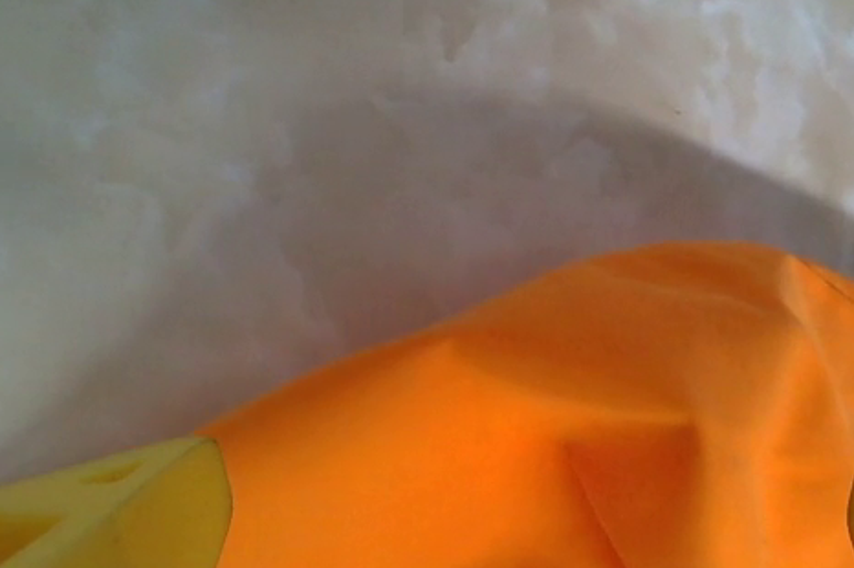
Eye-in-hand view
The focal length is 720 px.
lateral correction for the orange cloth at column 602, row 462	Right.
the orange cloth at column 602, row 462 offset from the gripper tips along pointing direction	32 millimeters.
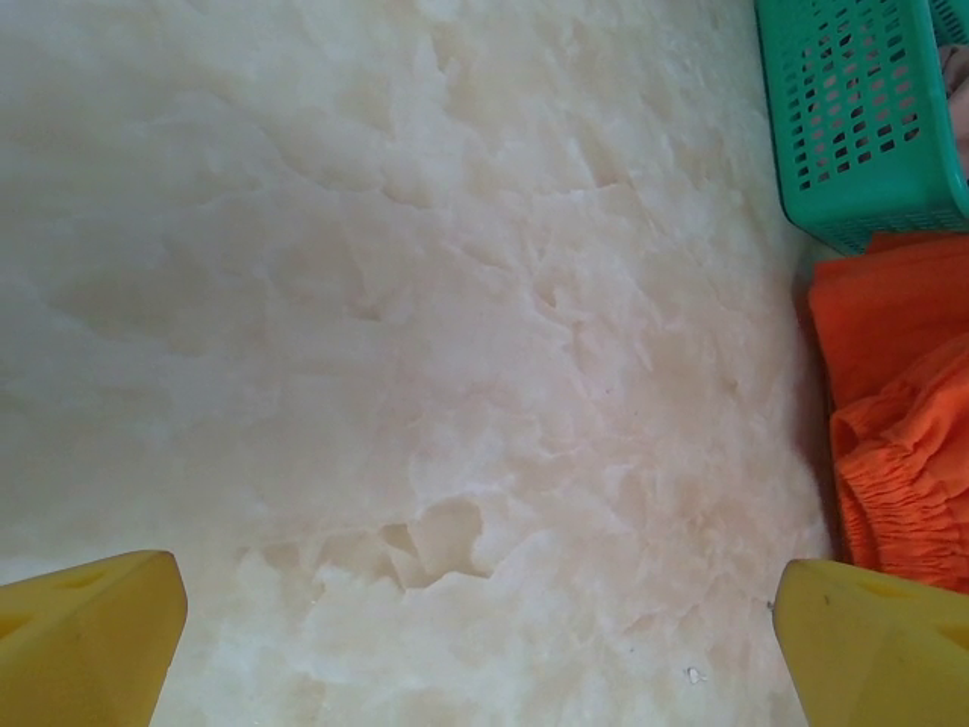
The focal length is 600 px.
lateral correction for the orange cloth at column 889, row 309	Right.
the basket at column 866, row 158 offset from the gripper tips along pointing direction	325 millimeters.
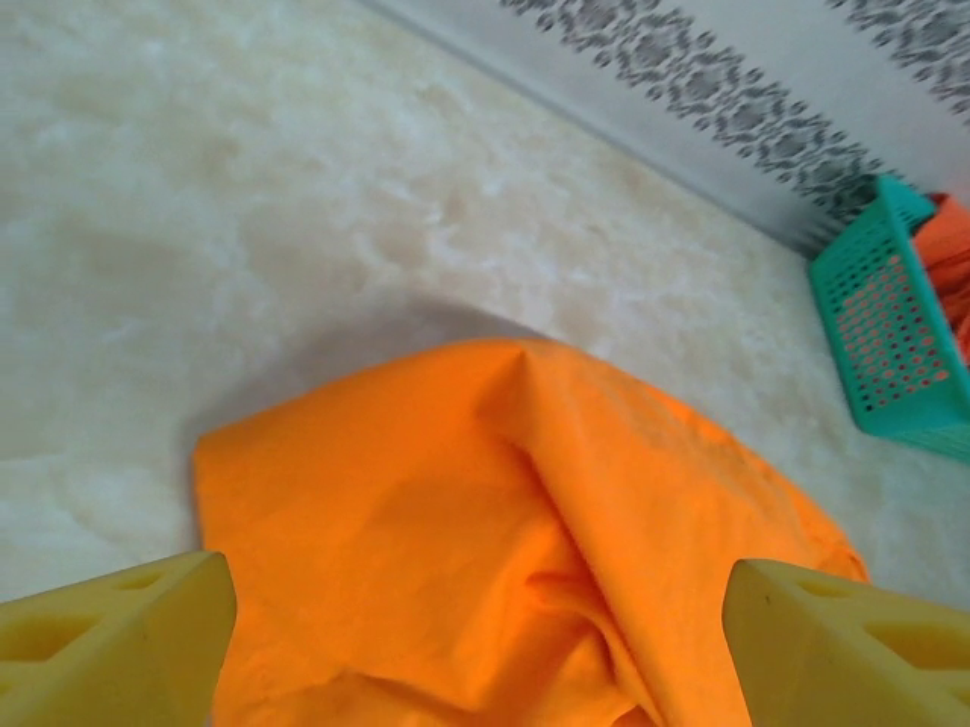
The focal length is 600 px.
the orange cloth at column 476, row 533 offset from the gripper tips along pointing direction	136 millimeters.
